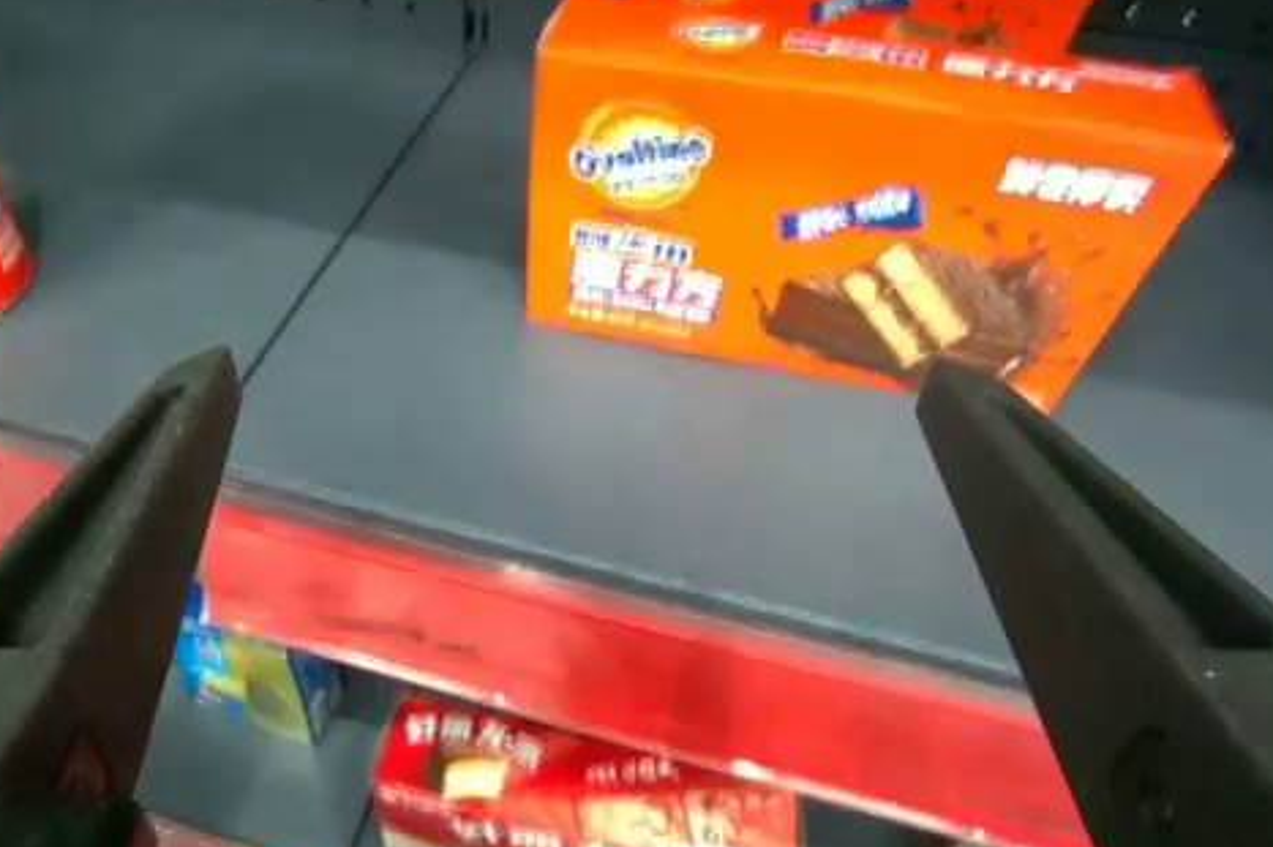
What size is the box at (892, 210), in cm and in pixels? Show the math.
Physical size ≈ 17.3 cm
Endpoints: (533, 163), (1162, 246)
Apparent size = √((1162 - 533)² + (246 - 163)²) = 634 px
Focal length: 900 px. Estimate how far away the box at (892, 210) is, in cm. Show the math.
Distance from the camera = focal length · physical size / apparent size = 900 · 17.3 / 634 = 24.6 cm
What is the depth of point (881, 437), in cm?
28.4
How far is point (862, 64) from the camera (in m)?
0.233
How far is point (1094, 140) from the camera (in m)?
0.222
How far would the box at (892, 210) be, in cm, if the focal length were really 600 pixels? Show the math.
Distance from the camera = focal length · physical size / apparent size = 600 · 17.3 / 634 = 16.4 cm
